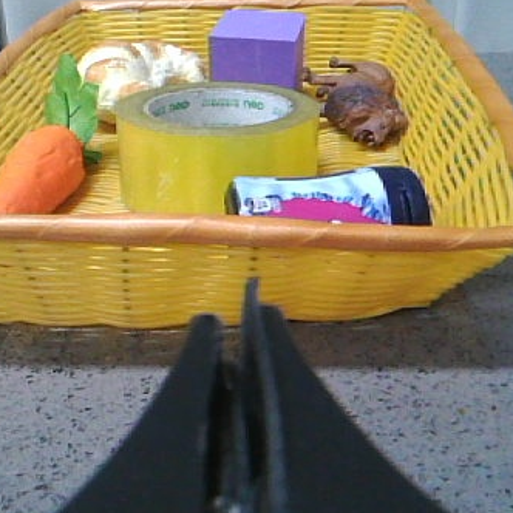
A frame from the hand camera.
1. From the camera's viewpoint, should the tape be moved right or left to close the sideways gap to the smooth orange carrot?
Left
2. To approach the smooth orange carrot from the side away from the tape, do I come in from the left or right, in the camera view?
Left
